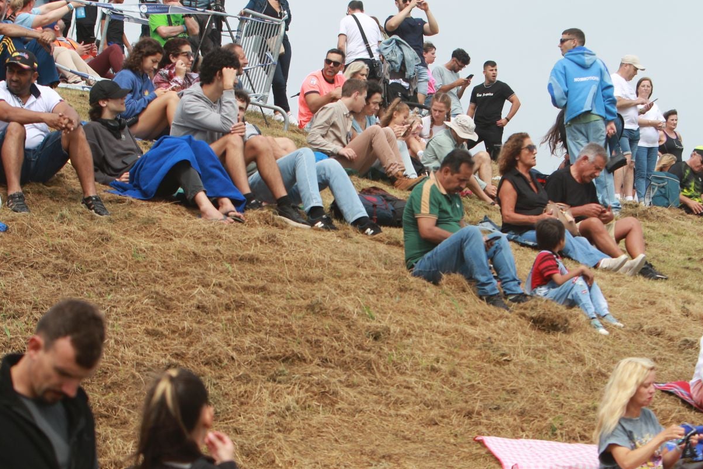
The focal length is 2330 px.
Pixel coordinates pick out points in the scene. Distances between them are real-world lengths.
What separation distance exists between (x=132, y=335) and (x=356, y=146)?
1105 centimetres

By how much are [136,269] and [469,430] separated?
10.0 feet

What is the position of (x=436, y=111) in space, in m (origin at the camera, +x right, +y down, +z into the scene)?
(1.11, -1.60, 30.29)

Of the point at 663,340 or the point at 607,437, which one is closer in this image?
the point at 607,437

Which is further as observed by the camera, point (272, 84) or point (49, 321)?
point (272, 84)

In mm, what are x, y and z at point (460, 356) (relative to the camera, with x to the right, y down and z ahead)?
(821, 925, 17607)

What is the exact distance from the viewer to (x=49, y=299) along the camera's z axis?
52.0 ft

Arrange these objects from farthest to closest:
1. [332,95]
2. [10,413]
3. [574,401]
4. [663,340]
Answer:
1. [332,95]
2. [663,340]
3. [574,401]
4. [10,413]

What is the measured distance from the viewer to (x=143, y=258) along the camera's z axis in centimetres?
1764

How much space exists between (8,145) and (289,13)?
543 inches

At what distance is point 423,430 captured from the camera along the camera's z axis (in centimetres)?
1550

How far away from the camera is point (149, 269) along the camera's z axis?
17.4m

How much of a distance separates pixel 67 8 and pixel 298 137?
4619mm

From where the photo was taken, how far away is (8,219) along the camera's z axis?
1788cm

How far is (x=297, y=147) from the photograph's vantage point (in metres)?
29.1

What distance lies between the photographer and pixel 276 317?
17.0 meters

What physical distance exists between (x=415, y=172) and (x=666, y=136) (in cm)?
1015

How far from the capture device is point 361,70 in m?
30.7

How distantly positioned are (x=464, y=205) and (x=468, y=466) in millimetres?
12969

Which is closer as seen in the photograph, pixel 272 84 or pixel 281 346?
pixel 281 346

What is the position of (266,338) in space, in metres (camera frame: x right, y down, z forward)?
(-0.60, 0.73, 16.40)

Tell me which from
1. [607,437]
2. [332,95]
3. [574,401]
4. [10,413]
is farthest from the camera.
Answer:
[332,95]

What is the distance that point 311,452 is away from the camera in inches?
559
